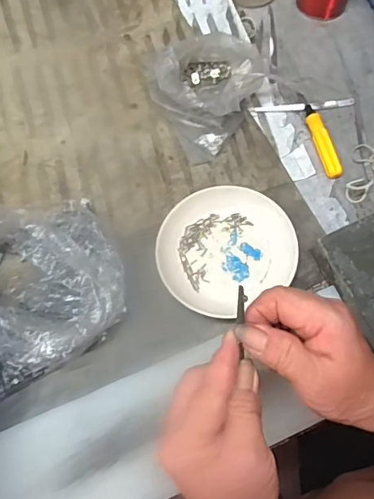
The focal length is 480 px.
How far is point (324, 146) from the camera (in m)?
0.461
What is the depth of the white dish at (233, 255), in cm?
41.7
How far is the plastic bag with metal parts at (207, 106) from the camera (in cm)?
46.8
